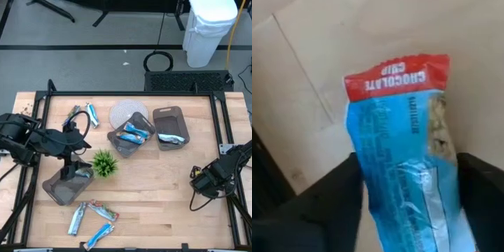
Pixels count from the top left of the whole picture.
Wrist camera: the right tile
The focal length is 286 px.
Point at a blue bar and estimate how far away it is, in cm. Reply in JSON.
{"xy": [403, 162], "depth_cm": 8.5}
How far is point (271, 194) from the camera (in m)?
0.123
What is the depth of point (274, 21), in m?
0.106
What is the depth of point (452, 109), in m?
0.105
